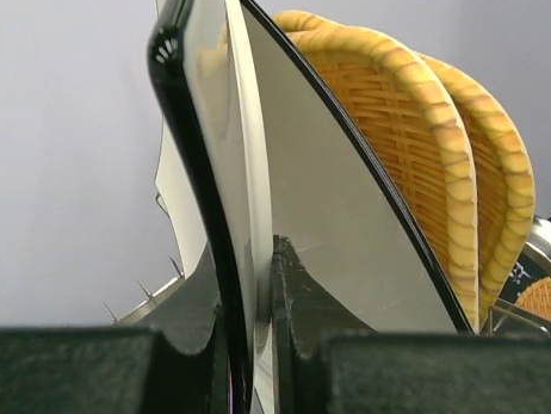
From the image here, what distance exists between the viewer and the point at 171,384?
4.7 centimetres

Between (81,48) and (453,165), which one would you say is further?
(81,48)

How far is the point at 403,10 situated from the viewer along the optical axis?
20.49 inches

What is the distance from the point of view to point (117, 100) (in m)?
0.413

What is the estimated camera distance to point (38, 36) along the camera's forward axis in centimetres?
36.8

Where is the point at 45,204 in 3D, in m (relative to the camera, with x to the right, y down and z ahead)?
(-0.208, -0.002, 0.415)

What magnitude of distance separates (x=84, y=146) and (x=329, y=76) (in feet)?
0.928

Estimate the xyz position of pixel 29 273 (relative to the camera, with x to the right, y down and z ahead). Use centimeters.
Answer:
(-23.0, 6.2, 42.9)

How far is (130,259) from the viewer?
0.471m

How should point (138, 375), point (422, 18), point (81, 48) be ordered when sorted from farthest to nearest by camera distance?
point (422, 18)
point (81, 48)
point (138, 375)

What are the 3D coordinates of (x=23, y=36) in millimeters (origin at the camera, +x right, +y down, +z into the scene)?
(-204, -138, 364)

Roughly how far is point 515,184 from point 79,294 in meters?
0.409

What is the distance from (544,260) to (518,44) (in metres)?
0.520

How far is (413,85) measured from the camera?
164mm

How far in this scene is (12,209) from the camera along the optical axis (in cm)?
40.3

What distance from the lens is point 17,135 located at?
386 millimetres

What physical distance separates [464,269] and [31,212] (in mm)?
375

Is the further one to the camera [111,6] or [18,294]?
[18,294]

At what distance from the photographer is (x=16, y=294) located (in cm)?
43.0

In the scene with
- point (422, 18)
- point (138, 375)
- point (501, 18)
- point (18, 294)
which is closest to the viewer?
point (138, 375)

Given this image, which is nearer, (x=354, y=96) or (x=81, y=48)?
(x=354, y=96)

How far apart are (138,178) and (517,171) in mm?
348
